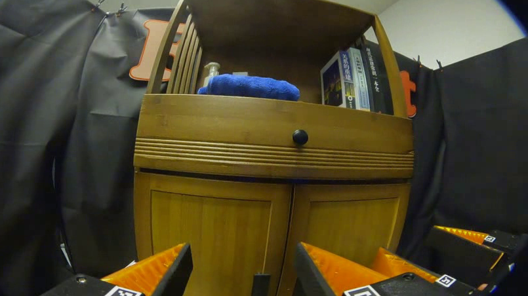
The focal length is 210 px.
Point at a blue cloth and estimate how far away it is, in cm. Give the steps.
Position in the image: (243, 86)
Endpoints: (208, 83), (298, 90)
Span in pixels = √((298 - 208)² + (90 - 83)²) = 90 px
True span ≈ 17.4 cm
Distance from the camera = focal length × true span / span in pixels = 210 × 17.4 / 90 = 40.6 cm
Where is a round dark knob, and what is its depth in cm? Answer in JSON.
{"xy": [301, 137], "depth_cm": 32.3}
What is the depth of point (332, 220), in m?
0.330
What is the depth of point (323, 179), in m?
0.334
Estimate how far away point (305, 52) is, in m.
0.731
